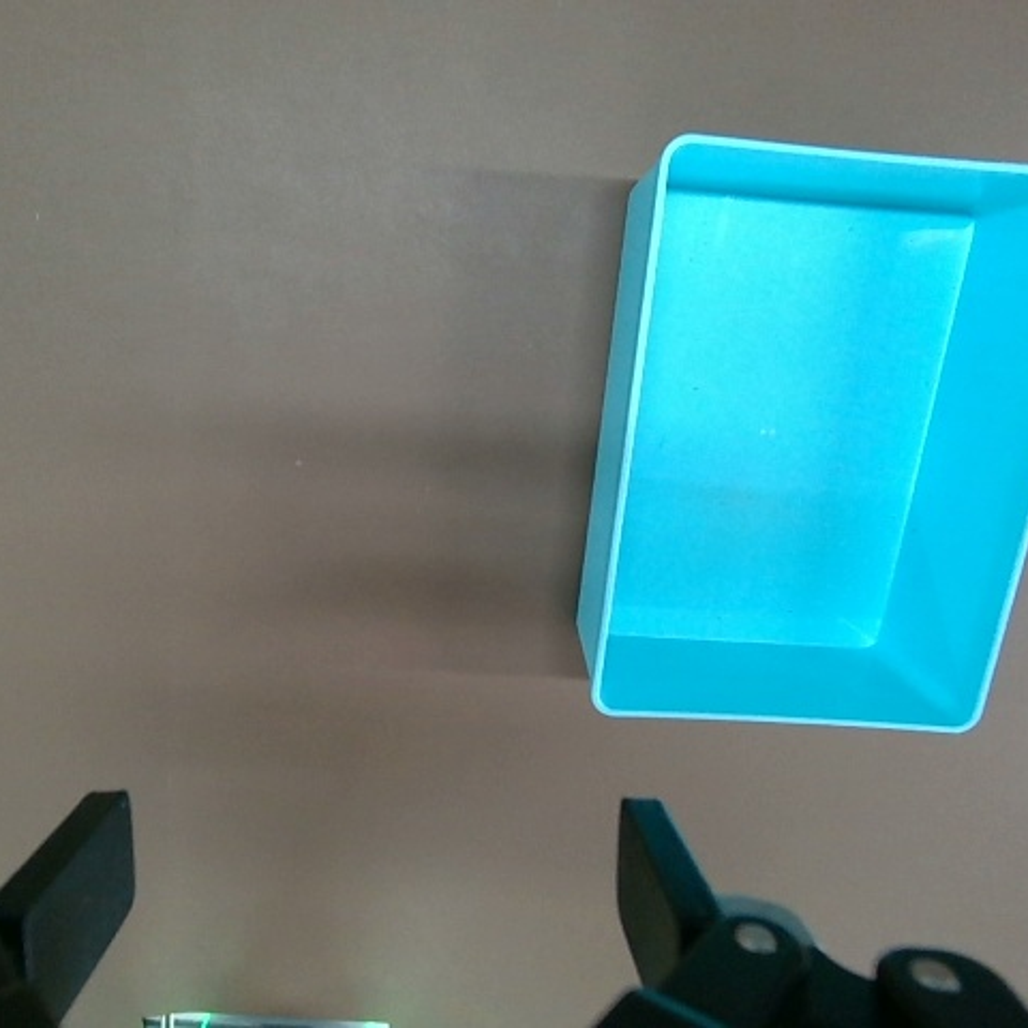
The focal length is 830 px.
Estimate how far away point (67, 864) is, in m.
0.124
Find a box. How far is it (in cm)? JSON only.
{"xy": [849, 330], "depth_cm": 53.3}
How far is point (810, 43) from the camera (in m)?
0.488
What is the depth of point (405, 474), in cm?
55.0
